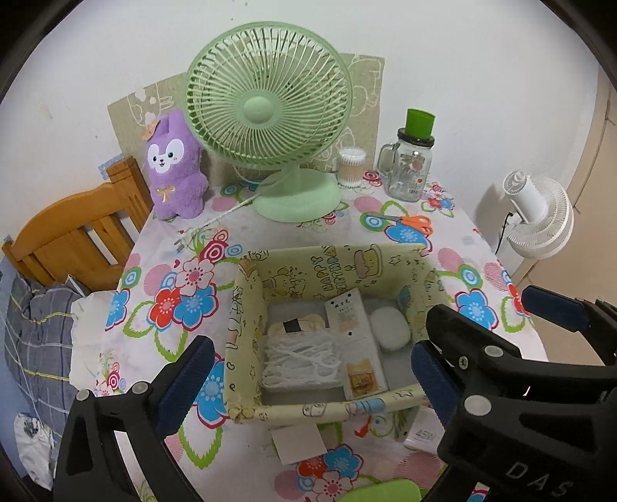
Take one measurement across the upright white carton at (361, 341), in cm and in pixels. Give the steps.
True size ≈ 3.7 cm
Endpoints: (339, 347), (374, 339)
Apparent size = sqrt((374 - 339)^2 + (347 - 339)^2) = 36 px
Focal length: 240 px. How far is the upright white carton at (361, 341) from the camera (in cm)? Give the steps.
Distance from the camera = focal length * true size / apparent size = 240 * 3.7 / 36 = 24.7 cm
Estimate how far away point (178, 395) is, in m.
0.070
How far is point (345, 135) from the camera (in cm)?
46.2
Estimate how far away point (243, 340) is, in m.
0.192
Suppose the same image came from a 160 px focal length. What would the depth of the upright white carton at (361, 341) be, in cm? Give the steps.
Distance from the camera = focal length * true size / apparent size = 160 * 3.7 / 36 = 16.4 cm
